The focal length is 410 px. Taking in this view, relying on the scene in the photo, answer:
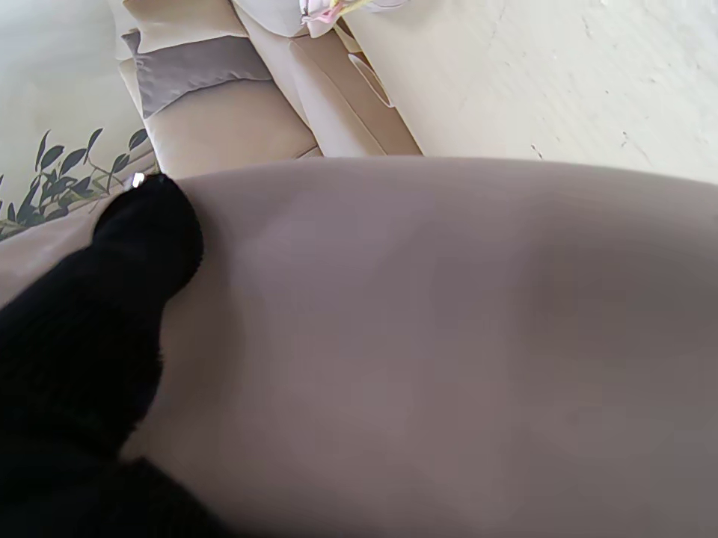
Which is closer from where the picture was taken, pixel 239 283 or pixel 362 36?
pixel 239 283

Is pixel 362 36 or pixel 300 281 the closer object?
pixel 300 281

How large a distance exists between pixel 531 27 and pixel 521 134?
3.00 inches

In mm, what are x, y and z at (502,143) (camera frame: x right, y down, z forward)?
(117, -104, 366)

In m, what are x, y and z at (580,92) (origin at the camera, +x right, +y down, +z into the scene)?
(0.128, -0.103, 0.263)

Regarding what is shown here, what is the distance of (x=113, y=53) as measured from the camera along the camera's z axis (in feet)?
2.00

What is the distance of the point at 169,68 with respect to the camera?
0.59 m

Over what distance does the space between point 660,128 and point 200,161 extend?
47.4 centimetres

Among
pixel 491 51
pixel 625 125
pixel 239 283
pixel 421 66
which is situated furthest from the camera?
pixel 421 66

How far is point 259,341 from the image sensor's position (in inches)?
3.75

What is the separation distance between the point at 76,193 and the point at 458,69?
51.8cm

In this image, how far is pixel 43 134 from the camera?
1.800ft

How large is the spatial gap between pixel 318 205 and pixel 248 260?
0.02m

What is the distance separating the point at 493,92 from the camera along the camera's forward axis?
0.35 meters

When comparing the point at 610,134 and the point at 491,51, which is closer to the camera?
the point at 610,134

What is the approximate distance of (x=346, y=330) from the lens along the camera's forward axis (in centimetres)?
9.8

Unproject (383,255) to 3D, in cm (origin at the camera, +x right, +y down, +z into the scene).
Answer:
(0.6, -0.3, 10.6)

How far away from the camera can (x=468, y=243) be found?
0.11 m

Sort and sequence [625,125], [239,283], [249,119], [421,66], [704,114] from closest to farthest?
[239,283] → [704,114] → [625,125] → [421,66] → [249,119]

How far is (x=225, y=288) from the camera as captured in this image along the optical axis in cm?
10.0

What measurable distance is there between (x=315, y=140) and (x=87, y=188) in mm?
336

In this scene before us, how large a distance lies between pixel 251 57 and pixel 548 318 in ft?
2.16

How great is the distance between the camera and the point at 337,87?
0.56 meters
